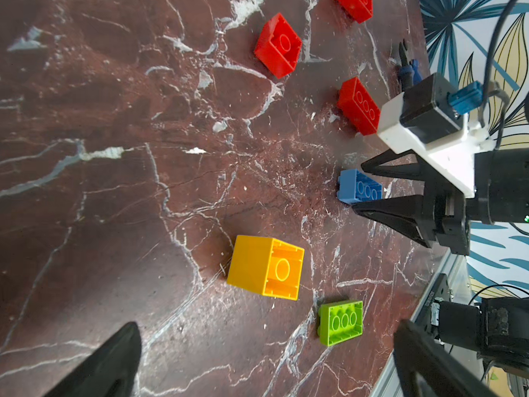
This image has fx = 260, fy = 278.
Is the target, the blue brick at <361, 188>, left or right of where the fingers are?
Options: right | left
right
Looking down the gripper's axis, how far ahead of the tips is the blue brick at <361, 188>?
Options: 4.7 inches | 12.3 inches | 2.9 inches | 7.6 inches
7.6 inches
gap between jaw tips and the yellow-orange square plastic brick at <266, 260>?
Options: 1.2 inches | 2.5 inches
2.5 inches
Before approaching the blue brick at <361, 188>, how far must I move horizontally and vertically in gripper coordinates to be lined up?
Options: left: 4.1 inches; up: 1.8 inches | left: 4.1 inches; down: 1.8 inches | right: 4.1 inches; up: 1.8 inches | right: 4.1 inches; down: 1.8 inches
right: 4.1 inches; down: 1.8 inches
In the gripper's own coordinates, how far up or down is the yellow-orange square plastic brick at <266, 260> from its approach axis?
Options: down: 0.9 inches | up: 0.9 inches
down: 0.9 inches
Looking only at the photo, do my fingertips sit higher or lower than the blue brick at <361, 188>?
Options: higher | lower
lower
